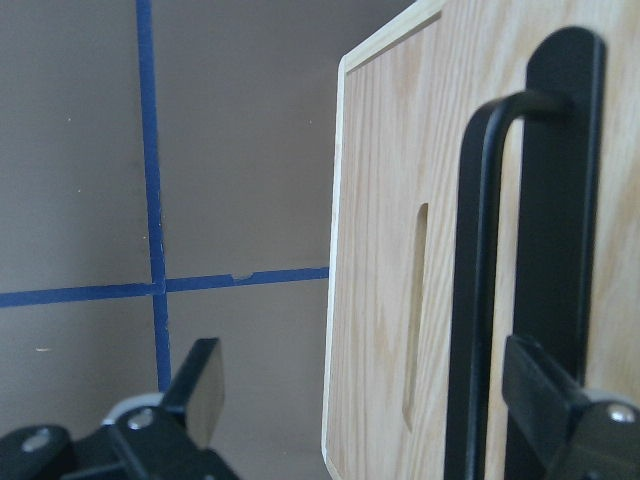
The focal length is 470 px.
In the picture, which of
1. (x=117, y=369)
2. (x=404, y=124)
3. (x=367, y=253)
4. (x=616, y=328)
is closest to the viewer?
(x=616, y=328)

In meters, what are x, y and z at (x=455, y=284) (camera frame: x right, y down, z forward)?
(0.042, 0.015, 0.153)

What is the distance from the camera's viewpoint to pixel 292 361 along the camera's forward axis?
1.282 feet

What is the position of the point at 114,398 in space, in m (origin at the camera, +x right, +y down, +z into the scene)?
(-0.161, 0.121, 0.351)

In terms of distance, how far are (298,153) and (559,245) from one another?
0.814 ft

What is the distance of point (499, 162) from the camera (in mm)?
136

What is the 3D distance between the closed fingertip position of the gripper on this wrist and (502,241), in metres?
0.070

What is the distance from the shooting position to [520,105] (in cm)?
14.0

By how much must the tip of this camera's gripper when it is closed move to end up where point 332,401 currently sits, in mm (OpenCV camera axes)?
(-8, 94, 221)

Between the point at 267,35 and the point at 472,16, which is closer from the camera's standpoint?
the point at 472,16

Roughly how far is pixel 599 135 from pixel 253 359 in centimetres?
30.7

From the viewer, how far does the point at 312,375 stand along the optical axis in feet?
1.307

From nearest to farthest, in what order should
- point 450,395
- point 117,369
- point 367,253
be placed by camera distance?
point 450,395, point 367,253, point 117,369

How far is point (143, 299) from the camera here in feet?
1.143

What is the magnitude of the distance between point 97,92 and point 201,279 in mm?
151

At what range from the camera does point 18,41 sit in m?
0.304

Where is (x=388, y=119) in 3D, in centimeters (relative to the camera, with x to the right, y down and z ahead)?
(3.6, -7.2, 28.1)

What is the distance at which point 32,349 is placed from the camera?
13.00 inches

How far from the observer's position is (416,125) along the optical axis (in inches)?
9.75

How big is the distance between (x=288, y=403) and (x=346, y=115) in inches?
9.47

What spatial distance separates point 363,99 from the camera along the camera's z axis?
0.322 metres

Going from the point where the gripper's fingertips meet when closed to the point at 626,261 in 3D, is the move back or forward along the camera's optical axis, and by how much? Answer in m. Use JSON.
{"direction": "back", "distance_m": 0.024}

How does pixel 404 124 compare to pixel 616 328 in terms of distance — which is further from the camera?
pixel 404 124

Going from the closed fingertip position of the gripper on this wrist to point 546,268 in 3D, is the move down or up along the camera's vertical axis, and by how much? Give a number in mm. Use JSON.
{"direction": "up", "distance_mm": 29}

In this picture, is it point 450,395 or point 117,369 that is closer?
point 450,395

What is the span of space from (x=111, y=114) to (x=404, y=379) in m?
0.263

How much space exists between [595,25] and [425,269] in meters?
0.129
